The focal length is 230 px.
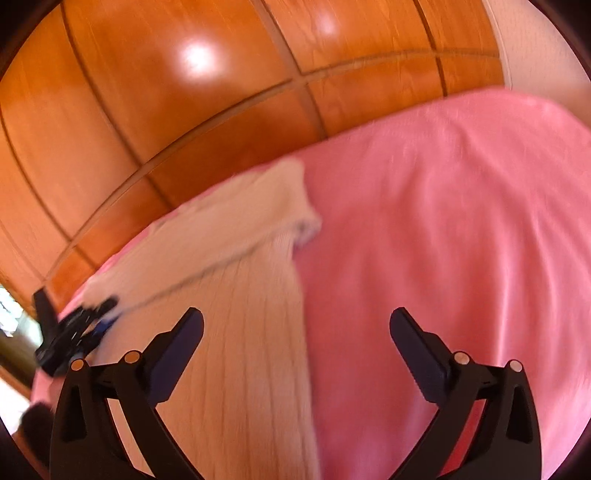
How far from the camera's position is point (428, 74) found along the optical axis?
0.389 m

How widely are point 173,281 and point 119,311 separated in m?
0.136

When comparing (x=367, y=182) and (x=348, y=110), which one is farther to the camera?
(x=348, y=110)

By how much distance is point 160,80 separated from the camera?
31.0cm

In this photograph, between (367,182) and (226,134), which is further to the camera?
(226,134)

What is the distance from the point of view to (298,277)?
194 millimetres

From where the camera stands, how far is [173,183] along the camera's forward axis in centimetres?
45.7

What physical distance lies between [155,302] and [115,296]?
0.142 meters

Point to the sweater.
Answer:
[236,295]

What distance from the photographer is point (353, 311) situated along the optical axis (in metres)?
0.151

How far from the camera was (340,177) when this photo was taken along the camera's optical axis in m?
0.281

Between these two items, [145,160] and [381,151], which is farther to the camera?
[145,160]

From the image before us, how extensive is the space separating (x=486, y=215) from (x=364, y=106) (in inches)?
16.37

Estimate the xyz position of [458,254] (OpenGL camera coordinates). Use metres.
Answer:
(0.123, -0.006, -0.139)

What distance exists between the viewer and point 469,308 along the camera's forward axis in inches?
4.26

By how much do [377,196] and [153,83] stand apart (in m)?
0.484

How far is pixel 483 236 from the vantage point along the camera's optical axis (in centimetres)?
13.6

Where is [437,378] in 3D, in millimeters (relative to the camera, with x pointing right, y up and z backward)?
(50, -47, -58)
